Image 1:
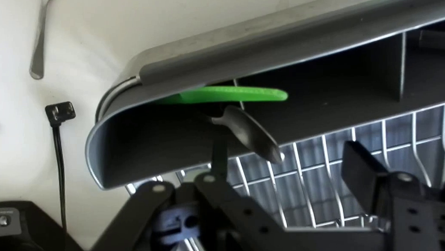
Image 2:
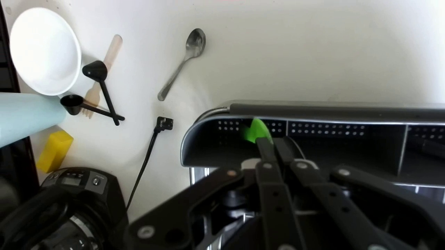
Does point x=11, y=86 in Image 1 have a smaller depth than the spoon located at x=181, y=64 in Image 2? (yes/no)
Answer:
yes
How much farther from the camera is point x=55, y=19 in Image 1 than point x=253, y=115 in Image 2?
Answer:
73 mm
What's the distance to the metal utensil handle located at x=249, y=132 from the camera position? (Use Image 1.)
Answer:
180 mm
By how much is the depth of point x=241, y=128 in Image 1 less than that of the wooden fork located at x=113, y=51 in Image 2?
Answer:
243 mm
